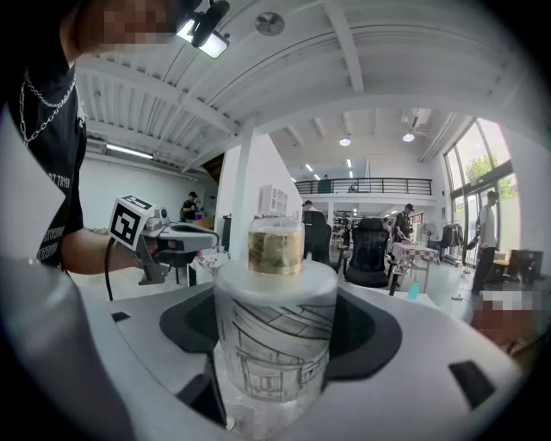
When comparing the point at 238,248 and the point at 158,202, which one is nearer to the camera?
the point at 238,248

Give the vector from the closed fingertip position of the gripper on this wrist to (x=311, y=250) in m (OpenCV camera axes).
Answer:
(0.444, 0.340, 1.492)

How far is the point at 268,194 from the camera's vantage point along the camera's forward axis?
10.679 ft

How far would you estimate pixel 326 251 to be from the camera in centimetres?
149.4

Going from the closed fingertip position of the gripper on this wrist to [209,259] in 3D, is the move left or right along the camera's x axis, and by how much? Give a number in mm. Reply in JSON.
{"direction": "left", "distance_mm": 839}

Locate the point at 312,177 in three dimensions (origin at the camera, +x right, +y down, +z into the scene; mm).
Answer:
(2295, -2635, 7895)

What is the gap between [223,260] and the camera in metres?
1.65

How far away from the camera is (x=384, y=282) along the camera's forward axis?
106.2cm

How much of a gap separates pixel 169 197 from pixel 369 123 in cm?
911.8

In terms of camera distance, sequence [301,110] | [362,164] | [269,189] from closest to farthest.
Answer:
[301,110], [269,189], [362,164]

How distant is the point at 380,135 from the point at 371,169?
1896 millimetres

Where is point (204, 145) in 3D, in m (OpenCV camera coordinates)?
(-1.730, -1.755, 2.637)

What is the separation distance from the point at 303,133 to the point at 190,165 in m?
6.33

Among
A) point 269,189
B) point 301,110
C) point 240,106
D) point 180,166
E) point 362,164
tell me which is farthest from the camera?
point 362,164

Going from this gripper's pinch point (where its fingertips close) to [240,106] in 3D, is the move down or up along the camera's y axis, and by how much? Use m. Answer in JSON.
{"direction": "up", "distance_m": 1.769}

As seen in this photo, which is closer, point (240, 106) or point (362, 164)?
point (240, 106)

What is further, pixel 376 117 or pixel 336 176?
pixel 336 176

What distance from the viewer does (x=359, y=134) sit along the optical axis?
5582 mm

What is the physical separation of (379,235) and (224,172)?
2.87m

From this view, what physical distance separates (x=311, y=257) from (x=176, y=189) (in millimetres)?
4953

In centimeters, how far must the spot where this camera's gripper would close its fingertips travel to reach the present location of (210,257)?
167.9

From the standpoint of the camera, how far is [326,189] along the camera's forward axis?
695.8cm

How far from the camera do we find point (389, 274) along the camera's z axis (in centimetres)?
120.8

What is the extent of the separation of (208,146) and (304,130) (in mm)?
5994

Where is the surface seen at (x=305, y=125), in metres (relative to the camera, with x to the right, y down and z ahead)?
(1.516, -5.026, 5.990)

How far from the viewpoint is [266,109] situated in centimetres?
164.1

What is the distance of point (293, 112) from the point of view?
4.543ft
